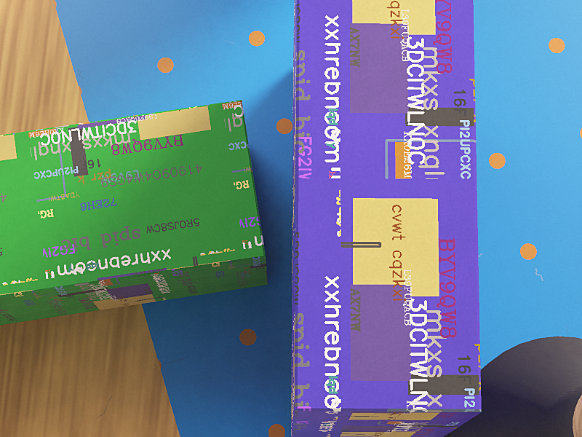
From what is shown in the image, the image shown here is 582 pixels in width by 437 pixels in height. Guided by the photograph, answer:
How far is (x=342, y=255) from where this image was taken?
1.398 ft

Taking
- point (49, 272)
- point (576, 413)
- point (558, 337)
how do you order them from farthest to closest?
point (49, 272), point (558, 337), point (576, 413)

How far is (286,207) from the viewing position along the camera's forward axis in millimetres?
728

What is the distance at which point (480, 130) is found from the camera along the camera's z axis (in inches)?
29.00

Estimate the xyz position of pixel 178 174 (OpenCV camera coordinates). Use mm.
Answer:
(-48, -19, 657)

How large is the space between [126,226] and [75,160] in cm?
3.7

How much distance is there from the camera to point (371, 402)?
16.44 inches

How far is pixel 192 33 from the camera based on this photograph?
0.746 m

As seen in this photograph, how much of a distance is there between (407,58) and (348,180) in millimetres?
40

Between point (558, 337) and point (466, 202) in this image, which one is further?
point (558, 337)

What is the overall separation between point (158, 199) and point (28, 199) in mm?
56

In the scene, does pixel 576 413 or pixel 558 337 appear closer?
pixel 576 413

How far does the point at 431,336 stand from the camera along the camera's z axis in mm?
421

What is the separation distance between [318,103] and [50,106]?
32.9cm

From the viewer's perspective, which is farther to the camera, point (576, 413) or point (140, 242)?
point (140, 242)

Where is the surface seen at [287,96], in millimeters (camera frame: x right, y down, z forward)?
(-2, -59, 740)

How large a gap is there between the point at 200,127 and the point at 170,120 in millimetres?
13

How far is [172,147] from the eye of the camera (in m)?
0.659

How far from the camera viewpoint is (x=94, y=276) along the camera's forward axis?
25.49 inches

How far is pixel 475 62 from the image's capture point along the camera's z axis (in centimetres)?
74.4

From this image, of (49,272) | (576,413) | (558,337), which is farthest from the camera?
(49,272)

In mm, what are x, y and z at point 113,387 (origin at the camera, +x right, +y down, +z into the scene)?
(-83, 78, 711)

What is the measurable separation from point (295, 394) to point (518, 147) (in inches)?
13.55
